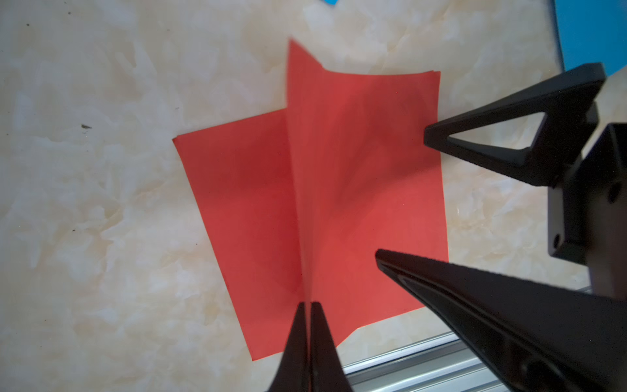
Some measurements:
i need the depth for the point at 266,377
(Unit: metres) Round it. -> 0.21 m.
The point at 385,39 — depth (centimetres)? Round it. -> 16 cm.
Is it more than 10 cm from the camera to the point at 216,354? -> Yes.
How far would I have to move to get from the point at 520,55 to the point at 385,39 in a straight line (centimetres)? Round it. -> 11 cm.
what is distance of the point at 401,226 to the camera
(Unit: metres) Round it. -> 0.19 m.
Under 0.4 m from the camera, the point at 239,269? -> Yes.
